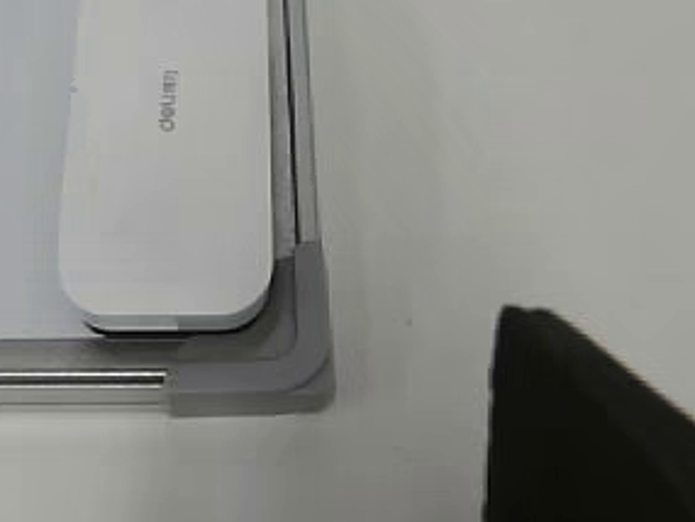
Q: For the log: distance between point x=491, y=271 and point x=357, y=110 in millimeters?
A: about 70 millimetres
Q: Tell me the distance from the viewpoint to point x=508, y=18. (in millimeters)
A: about 414 millimetres
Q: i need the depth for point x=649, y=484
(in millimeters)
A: about 91 millimetres
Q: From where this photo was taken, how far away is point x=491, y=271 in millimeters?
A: about 365 millimetres
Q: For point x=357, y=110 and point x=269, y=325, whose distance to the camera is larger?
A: point x=357, y=110
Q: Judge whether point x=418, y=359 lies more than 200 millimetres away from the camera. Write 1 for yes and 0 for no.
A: 1
